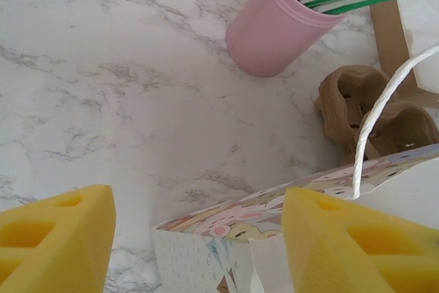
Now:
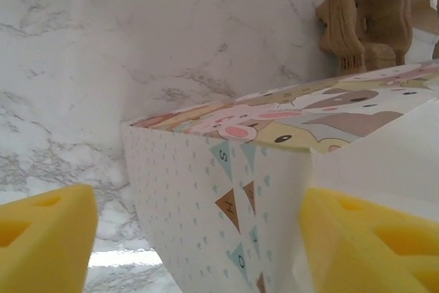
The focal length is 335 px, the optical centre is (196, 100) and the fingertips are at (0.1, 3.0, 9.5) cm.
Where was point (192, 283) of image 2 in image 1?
out of view
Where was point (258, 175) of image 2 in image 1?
[231, 261]
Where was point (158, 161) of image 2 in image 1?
[179, 259]
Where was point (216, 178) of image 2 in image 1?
[213, 268]
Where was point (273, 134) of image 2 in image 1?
[236, 231]
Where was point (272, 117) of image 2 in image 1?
[246, 218]
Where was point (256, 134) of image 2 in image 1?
[228, 231]
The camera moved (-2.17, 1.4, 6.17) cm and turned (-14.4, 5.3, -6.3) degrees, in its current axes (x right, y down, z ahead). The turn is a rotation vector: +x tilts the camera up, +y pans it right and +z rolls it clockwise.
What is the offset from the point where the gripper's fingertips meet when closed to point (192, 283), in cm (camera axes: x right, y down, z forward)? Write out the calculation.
In image 1: out of view, so can't triangulate
Depth by eye ≈ 18.5 cm
Right of the camera = (x - centre x) * depth / focal length = (192 - 196) * 18.5 / 335 = -0.2 cm
Down from the camera = (y - centre y) * depth / focal length = (283 - 100) * 18.5 / 335 = 10.1 cm
From the fingertips = (right, down, depth) - fingertips = (-0.2, 10.1, 18.5) - (0.1, 3.0, 9.5) = (-0.3, 7.1, 9.0) cm
Is that point where the fingertips would close? no
